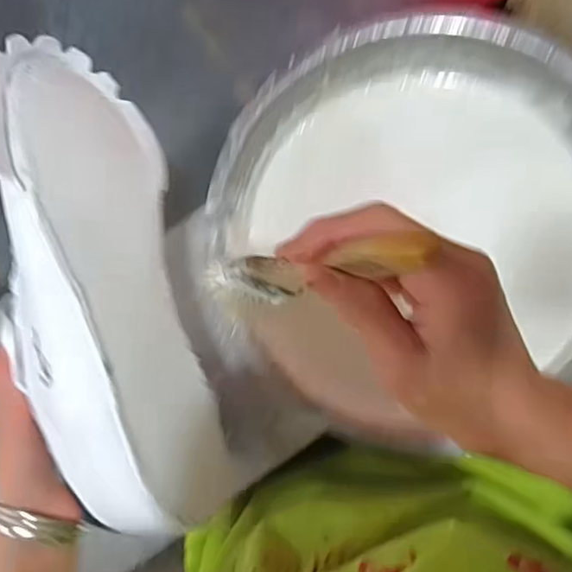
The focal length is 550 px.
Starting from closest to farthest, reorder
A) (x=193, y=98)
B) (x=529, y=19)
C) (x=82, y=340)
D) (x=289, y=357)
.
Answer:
(x=82, y=340) < (x=289, y=357) < (x=529, y=19) < (x=193, y=98)

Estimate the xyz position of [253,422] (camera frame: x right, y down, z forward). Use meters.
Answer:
(-0.030, 0.126, 0.505)

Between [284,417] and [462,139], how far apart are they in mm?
292

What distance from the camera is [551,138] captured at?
464 millimetres

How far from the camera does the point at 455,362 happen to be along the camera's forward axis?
22.2 centimetres

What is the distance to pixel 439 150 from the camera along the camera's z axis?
50.3 cm

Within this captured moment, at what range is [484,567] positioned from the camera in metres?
0.250

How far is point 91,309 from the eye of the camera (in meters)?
0.292

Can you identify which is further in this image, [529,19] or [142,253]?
[529,19]

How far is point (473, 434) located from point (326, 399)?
0.194 metres

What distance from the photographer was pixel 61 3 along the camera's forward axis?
619 mm

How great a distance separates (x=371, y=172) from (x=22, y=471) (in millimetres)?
372

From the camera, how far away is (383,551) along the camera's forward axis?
283 mm

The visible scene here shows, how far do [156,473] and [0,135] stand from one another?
0.198 m

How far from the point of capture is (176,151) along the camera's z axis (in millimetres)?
557

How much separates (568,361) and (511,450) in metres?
0.232

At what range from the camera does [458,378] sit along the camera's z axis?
0.222 meters

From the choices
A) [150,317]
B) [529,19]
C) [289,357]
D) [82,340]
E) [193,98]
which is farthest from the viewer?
[193,98]

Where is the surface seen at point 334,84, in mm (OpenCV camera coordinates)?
(41, -170, 474)

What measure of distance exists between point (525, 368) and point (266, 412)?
302 millimetres

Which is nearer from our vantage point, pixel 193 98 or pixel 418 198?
pixel 418 198

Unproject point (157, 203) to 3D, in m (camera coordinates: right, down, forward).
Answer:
(-0.083, -0.053, 0.360)
